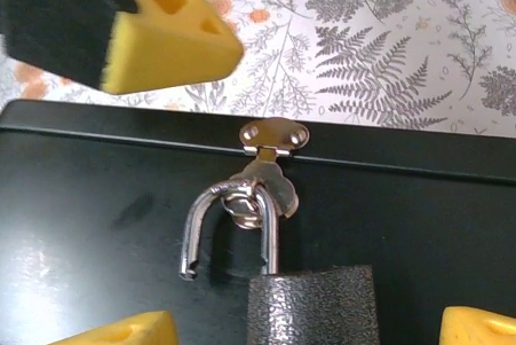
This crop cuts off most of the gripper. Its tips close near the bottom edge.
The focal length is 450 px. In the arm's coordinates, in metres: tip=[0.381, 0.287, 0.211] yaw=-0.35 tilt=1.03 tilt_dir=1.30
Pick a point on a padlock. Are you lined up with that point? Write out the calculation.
Padlock: at (311, 332)
Going straight down, the gripper lands at: (310, 333)
Error right in the image ~ 0.000 m
Error up in the image ~ 0.000 m
Image right, in the arm's axes = (cos(yaw), sin(yaw)) = (cos(-0.35), sin(-0.35)) = (0.939, -0.343)
Image up, in the arm's axes = (-sin(yaw), cos(yaw)) = (0.343, 0.939)
Move = error right * image right + error up * image up = 0.000 * (0.939, -0.343) + 0.000 * (0.343, 0.939) = (0.000, 0.000) m
New position = tip + move = (0.381, 0.287) + (0.000, 0.000) = (0.381, 0.287) m
Distance to move = sqrt(0.000**2 + 0.000**2) = 0.000 m
Lined up (within 0.02 m)? 0.000 < 0.02, so yes
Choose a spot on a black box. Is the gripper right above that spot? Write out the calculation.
Black box: at (58, 264)
Going straight down, the gripper lands at: (310, 333)
Error right in the image ~ -0.079 m
Error up in the image ~ 0.027 m
Image right, in the arm's axes = (cos(yaw), sin(yaw)) = (cos(-0.35), sin(-0.35)) = (0.939, -0.343)
Image up, in the arm's axes = (-sin(yaw), cos(yaw)) = (0.343, 0.939)
Move = error right * image right + error up * image up = -0.079 * (0.939, -0.343) + 0.027 * (0.343, 0.939) = (-0.065, 0.052) m
New position = tip + move = (0.381, 0.287) + (-0.065, 0.052) = (0.316, 0.339) m
Distance to move = sqrt((-0.065)**2 + 0.052**2) = 0.083 m
Lined up (within 0.02 m)? 0.083 >= 0.02, so no
